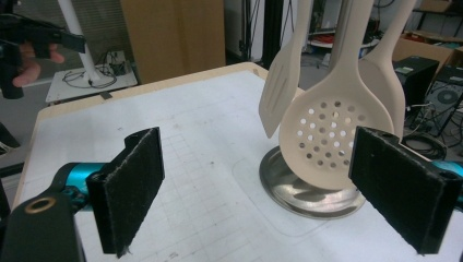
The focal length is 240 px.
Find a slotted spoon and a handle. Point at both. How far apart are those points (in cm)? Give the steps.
Slotted spoon: pixel (337, 106), depth: about 22.5 cm
Handle: pixel (12, 92), depth: about 34.4 cm
Difference in the image plane: about 42.2 cm
Depth difference = 34.4 - 22.5 = 11.9 cm
Total distance = sqrt(difference in the image plane^2 + depth difference^2) = sqrt(42.2^2 + 11.9^2) = 43.8 cm
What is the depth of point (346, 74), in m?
0.206
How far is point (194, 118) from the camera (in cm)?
47.4
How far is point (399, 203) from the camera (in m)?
0.071
